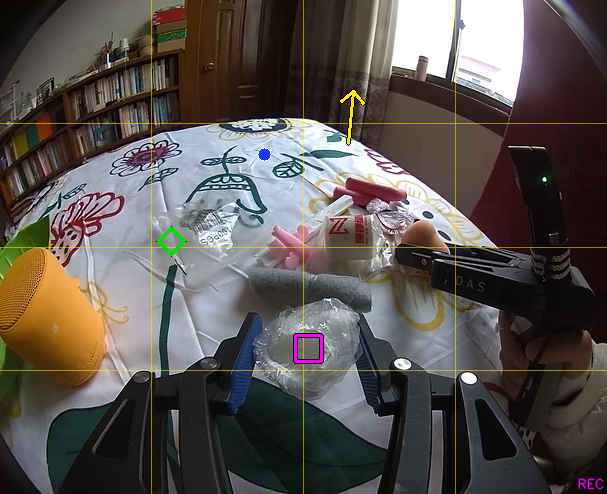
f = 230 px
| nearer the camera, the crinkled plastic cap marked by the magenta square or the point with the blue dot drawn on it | the crinkled plastic cap marked by the magenta square |
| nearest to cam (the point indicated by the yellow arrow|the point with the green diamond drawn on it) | the point with the green diamond drawn on it |
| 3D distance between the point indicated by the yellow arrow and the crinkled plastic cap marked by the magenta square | 144.5 cm |
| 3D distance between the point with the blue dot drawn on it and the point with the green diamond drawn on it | 22.2 cm |
